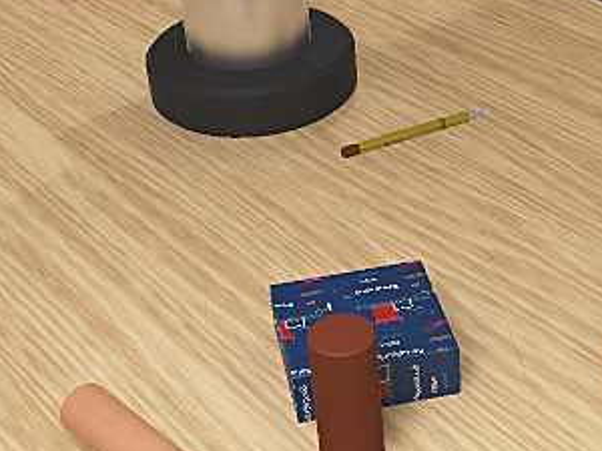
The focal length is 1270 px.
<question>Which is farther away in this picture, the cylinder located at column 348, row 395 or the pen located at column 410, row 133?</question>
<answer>the pen</answer>
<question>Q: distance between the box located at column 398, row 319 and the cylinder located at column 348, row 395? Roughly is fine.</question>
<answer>approximately 0.09 m</answer>
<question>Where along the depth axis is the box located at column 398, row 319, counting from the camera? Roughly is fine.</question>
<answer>approximately 0.61 m</answer>
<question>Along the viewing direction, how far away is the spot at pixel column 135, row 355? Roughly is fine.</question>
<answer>approximately 0.65 m</answer>
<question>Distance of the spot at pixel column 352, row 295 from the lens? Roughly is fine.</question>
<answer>approximately 0.63 m</answer>
